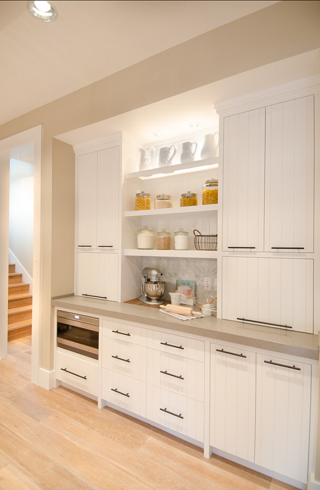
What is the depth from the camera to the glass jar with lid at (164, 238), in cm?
246.1
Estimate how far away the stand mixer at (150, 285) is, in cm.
244.7
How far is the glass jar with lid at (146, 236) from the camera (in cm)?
249.6
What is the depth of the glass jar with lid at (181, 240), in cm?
230.1
